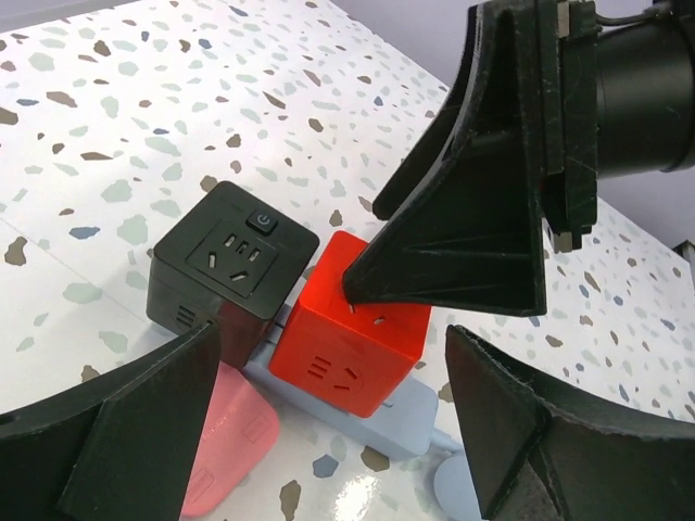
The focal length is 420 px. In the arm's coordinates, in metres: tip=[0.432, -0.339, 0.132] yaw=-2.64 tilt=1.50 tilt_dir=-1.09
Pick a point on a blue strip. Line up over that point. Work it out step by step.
Blue strip: at (407, 421)
Spot straight below the gripper: (265, 420)
Gap right in the picture ≈ 0.081 m
Gap up in the picture ≈ 0.007 m
Picture right, in the arm's axes = (cos(yaw), sin(yaw)) = (cos(-2.64), sin(-2.64)) = (-0.877, -0.481)
Picture up, in the arm's axes = (-sin(yaw), cos(yaw)) = (0.481, -0.877)
Move = gap right × picture right + gap up × picture up = 0.081 × (-0.877, -0.481) + 0.007 × (0.481, -0.877) = (-0.068, -0.045) m
New position = tip + move = (0.432, -0.339) + (-0.068, -0.045) = (0.364, -0.384) m
Distance to move = √((-0.068)² + (-0.045)²) = 0.082 m
Already lined up (within 0.02 m)? 0.082 ≥ 0.02, so no
